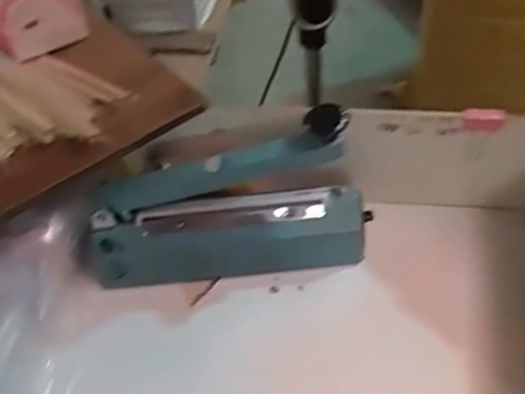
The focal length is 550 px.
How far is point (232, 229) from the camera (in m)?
0.57
